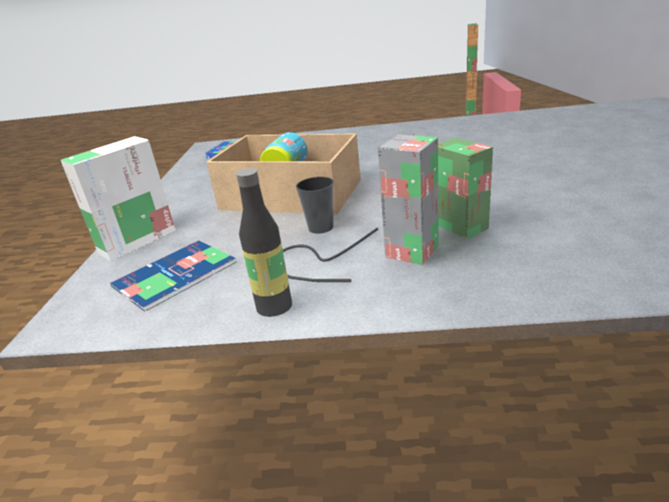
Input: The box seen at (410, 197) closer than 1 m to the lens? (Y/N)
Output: Y
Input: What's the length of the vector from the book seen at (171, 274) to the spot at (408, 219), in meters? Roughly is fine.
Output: 0.44 m or so.
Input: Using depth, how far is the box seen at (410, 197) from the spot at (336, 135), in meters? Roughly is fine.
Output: approx 0.45 m
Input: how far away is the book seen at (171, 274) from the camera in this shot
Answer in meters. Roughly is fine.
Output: I'd estimate 0.90 m.
